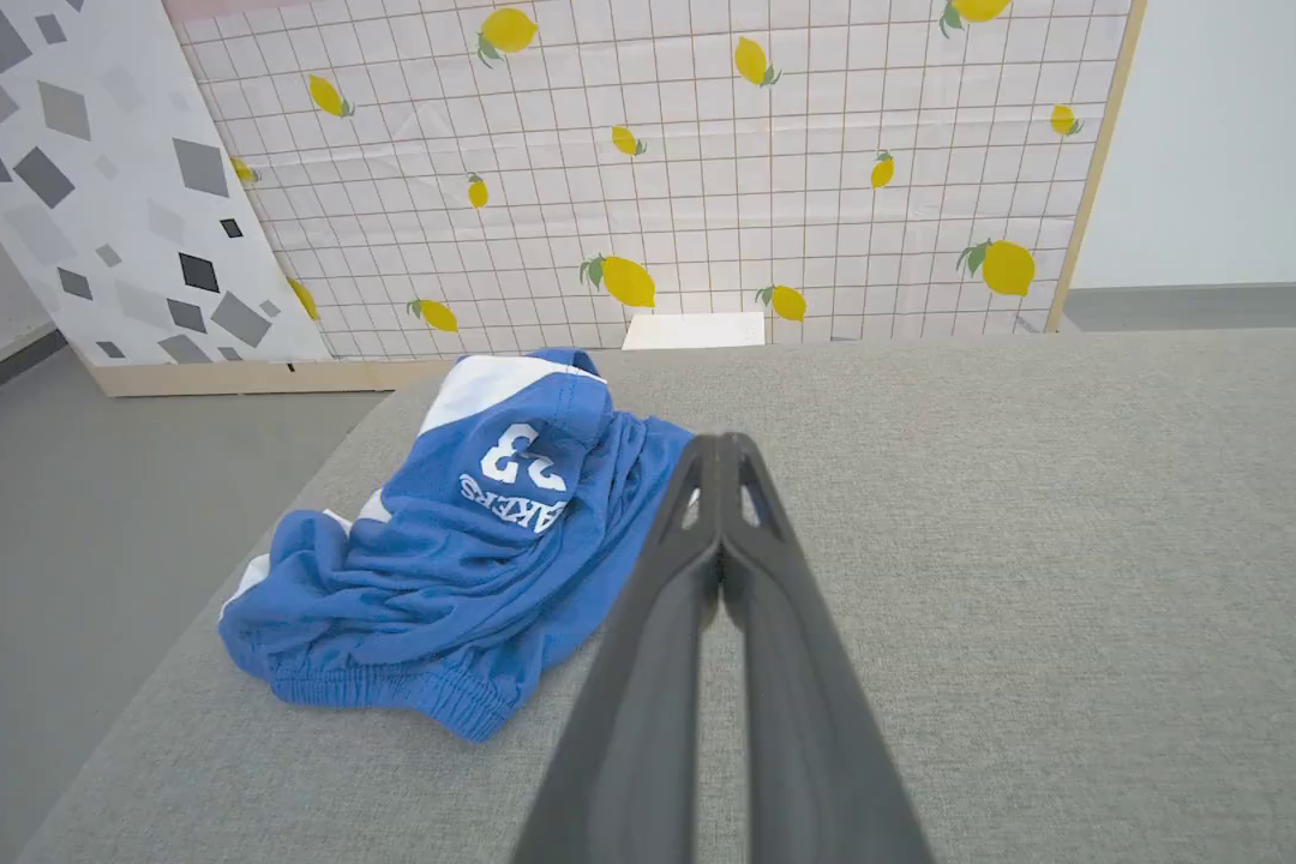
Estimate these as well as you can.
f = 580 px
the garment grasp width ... 0.108 m
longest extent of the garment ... 0.173 m
